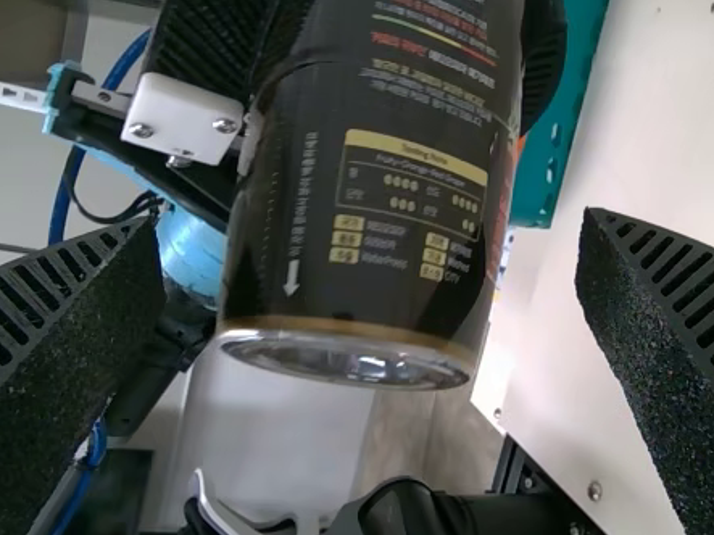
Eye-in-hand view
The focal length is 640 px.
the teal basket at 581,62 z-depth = 0.54 m.
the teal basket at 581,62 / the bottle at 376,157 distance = 0.48 m.
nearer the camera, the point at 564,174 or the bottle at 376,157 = The bottle at 376,157.
